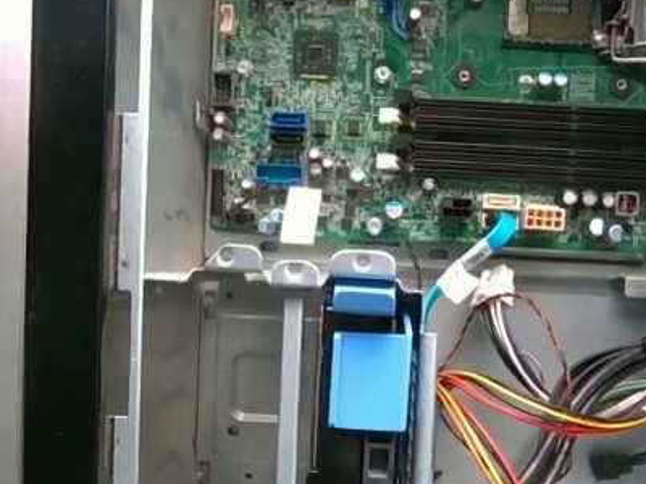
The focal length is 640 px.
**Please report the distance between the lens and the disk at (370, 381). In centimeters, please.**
16.7 cm

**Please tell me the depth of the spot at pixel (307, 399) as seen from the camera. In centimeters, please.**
17.6 cm

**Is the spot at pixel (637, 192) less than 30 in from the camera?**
Yes

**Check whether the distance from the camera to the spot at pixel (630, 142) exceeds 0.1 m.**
Yes

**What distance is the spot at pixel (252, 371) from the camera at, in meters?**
0.325 m

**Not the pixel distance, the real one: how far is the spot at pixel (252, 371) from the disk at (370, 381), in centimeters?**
16.8 cm

